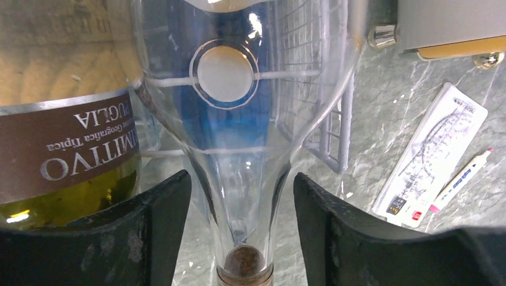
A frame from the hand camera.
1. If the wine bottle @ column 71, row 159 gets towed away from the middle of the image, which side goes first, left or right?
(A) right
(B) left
B
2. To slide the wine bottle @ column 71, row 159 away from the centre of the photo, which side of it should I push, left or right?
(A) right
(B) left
A
